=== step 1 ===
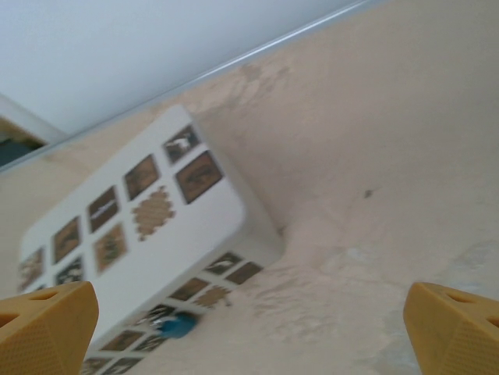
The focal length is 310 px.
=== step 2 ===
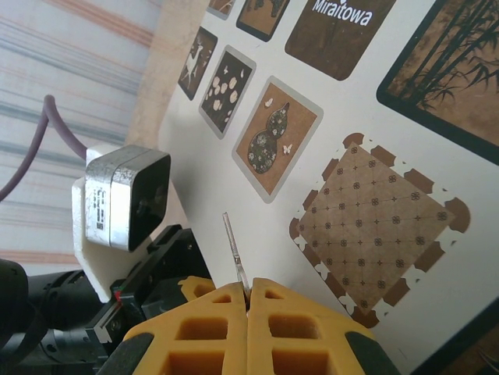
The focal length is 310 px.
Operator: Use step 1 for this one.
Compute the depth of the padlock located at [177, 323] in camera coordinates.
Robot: approximately 0.267 m
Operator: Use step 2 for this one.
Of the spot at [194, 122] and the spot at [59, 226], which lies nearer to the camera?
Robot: the spot at [194, 122]
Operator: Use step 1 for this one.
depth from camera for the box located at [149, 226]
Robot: approximately 0.259 m
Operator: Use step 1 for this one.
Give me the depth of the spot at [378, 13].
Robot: approximately 0.368 m
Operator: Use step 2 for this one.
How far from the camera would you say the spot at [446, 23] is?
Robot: approximately 0.074 m
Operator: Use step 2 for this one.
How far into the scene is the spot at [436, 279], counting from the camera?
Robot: approximately 0.063 m
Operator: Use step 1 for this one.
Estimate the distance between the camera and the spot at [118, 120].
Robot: approximately 0.547 m
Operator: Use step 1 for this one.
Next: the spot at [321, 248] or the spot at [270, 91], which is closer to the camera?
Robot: the spot at [321, 248]
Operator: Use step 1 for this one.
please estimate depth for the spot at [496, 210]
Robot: approximately 0.223 m
